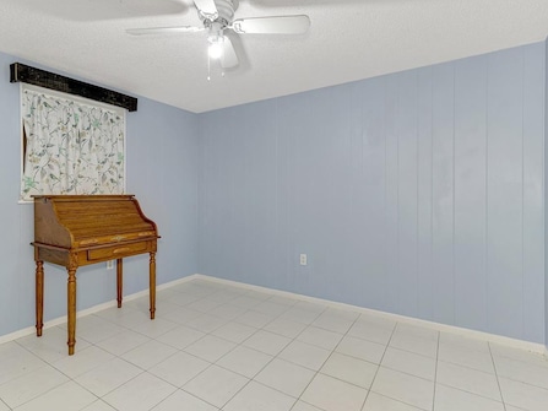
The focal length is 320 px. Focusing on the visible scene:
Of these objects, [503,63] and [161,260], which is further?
[161,260]

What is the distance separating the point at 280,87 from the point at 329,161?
893 mm

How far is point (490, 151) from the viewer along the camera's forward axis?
2661 mm

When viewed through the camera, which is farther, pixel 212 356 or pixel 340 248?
pixel 340 248

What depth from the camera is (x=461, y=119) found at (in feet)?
8.99

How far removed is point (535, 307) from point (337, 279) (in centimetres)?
143

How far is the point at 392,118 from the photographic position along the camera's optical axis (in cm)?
299

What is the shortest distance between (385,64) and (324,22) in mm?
943

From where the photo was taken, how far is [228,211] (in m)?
3.94

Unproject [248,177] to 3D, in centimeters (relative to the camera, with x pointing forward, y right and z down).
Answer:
(379, -32, -34)

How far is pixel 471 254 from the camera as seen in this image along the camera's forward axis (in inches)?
109

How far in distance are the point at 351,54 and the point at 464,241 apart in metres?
1.71

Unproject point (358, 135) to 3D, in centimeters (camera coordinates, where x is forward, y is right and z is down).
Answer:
(316, 78, -67)

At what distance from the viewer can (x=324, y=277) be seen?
3.39 m

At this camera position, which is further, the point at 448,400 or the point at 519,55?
the point at 519,55

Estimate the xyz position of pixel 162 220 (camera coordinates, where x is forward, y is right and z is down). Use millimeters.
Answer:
(3665, -1316, 167)

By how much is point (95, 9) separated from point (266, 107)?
7.01 ft

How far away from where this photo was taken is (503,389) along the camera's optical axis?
2.10 metres

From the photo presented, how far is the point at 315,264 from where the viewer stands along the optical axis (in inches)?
135

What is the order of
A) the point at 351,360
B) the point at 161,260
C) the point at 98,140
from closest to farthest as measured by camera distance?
the point at 351,360 → the point at 98,140 → the point at 161,260

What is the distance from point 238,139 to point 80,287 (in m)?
2.29

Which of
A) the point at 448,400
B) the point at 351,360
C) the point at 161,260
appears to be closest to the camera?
the point at 448,400

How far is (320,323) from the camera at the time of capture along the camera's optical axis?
2.96 meters
